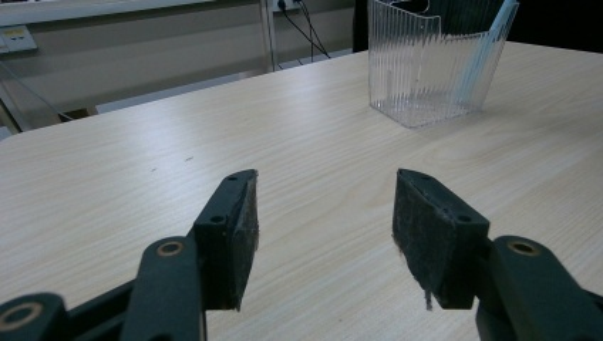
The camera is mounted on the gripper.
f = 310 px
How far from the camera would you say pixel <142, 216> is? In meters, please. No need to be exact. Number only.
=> 0.23
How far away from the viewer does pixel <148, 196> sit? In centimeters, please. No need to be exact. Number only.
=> 25
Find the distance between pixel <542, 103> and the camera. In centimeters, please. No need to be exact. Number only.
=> 35
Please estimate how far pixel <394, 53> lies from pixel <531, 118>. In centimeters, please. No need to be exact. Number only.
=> 16
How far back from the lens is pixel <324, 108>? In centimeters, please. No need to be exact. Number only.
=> 37
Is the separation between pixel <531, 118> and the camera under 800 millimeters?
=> Yes
